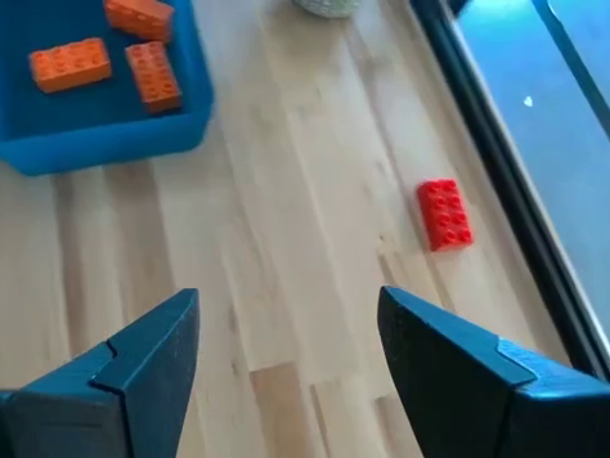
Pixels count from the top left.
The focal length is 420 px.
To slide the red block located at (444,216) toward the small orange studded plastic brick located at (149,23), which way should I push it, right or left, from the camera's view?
Left
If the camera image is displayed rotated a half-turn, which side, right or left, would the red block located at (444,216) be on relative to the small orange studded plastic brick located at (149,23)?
Left
